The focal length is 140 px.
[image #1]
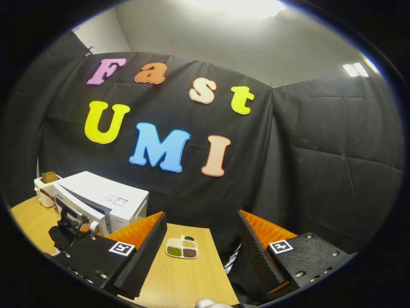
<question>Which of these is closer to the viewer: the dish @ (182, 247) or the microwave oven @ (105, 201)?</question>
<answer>The microwave oven.</answer>
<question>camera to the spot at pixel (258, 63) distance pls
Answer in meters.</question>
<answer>Approx. 1.033 meters.</answer>
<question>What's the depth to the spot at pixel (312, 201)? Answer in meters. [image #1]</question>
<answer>Approx. 0.474 meters.</answer>
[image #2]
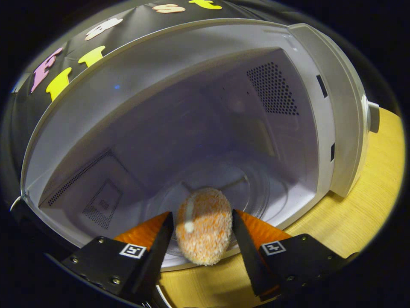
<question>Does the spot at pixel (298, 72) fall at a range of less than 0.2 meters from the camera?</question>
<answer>Yes.</answer>
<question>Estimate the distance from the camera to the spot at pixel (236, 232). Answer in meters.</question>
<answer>Approx. 0.105 meters.</answer>
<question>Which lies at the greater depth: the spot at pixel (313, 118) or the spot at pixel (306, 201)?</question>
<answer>The spot at pixel (306, 201).</answer>
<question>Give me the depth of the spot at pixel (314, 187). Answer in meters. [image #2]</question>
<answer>Approx. 0.118 meters.</answer>
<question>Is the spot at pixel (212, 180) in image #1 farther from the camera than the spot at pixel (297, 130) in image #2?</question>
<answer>Yes.</answer>
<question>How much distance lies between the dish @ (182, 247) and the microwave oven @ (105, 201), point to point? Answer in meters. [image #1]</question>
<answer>Approx. 0.425 meters.</answer>
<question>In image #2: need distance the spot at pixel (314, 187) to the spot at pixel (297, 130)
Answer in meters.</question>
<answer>Approx. 0.080 meters.</answer>
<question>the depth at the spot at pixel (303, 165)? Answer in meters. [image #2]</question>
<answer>Approx. 0.127 meters.</answer>
